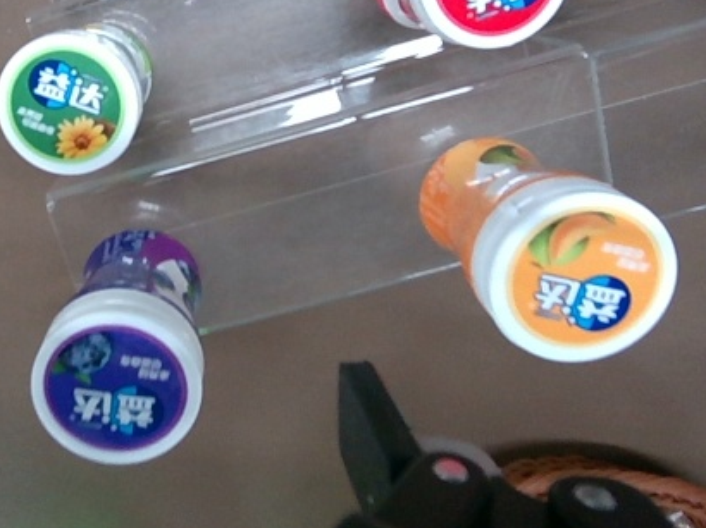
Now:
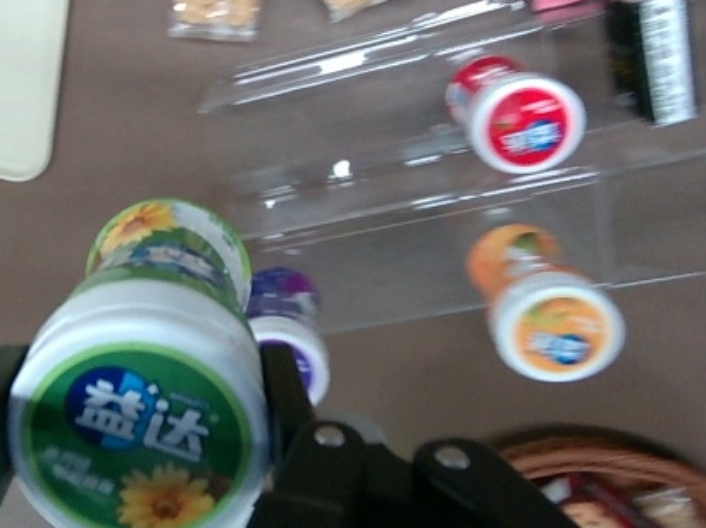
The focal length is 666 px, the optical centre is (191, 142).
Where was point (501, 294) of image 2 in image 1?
[480, 226]
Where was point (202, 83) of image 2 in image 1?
[44, 9]
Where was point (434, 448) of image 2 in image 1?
on the gripper
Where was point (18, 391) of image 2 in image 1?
moved
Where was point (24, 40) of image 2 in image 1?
out of view
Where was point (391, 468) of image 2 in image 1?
on the gripper
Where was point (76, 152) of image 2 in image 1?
out of view
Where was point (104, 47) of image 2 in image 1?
out of view
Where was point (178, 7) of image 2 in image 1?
out of view
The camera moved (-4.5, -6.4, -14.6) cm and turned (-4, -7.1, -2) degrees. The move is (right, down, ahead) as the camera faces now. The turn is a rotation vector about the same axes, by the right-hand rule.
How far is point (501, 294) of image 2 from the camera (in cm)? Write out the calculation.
Same point in image 1: (480, 226)
Lens distortion: small
Corrected for the turn = (480, 226) rotated by (4, 7.1, 2) degrees = (579, 195)
Disparity in y = 195 - 294 = -99 px
Pixels from centre = 195 - 142 = 53 px
Depth = (focal length * move down - pixels from centre * move ahead) / disparity = (666 * (-6.4) - 53 * (-14.6)) / (-99) = (-4262.4 - (-773.8)) / (-99) = -3488.6 / (-99) = 35.2 cm
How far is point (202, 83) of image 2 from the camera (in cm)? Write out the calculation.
Same point in image 1: (44, 9)
Lens distortion: small
Corrected for the turn = (44, 9) rotated by (4, 7.1, 2) degrees = (132, -41)
Disparity in y = -41 - 83 = -124 px
Pixels from centre = -41 - 142 = -183 px
Depth = (focal length * move down - pixels from centre * move ahead) / disparity = (666 * (-6.4) - (-183) * (-14.6)) / (-124) = (-4262.4 - 2671.8) / (-124) = -6934.2 / (-124) = 55.9 cm
